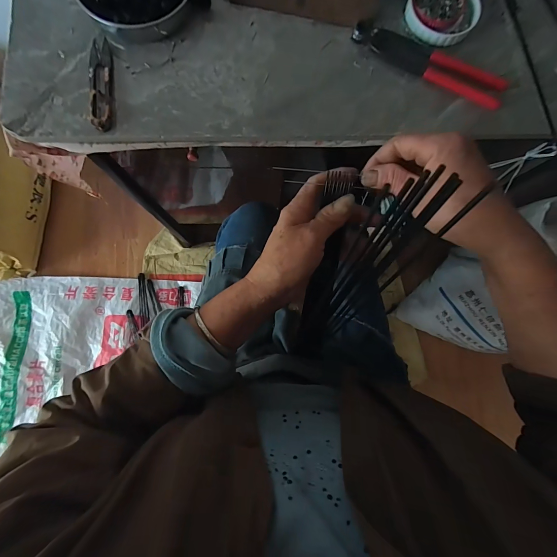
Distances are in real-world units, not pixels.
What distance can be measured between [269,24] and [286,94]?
10.5 cm

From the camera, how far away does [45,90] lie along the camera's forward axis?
346 mm

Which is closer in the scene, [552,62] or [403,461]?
[403,461]

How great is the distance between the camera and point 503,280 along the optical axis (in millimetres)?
230

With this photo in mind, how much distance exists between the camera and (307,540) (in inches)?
6.28

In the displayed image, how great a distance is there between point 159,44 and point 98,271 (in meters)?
0.931

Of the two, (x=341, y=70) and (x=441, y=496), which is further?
(x=341, y=70)

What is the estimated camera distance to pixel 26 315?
106.8 centimetres

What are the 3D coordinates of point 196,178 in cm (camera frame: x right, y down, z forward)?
(-32.3, -39.3, 115.6)

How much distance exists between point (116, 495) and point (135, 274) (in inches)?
40.60

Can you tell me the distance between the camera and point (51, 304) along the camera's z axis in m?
1.060

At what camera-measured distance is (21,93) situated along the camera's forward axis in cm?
34.5

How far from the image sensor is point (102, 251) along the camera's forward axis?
110.7 cm

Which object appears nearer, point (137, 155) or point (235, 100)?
point (235, 100)

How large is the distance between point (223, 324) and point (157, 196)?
106.2cm

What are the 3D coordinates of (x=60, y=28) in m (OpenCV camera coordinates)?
(-0.268, -0.307, 0.360)

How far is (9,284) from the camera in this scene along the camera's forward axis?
1.042 metres

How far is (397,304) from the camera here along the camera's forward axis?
44.23 inches

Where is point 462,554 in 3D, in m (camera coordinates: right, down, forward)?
(0.088, 0.132, 0.140)

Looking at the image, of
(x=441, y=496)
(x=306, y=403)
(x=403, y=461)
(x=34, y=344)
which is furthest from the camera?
(x=34, y=344)

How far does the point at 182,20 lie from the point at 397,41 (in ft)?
0.890

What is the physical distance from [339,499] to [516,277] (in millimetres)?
203

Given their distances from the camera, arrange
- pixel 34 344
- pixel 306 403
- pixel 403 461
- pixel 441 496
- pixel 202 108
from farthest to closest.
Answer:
1. pixel 34 344
2. pixel 202 108
3. pixel 306 403
4. pixel 403 461
5. pixel 441 496
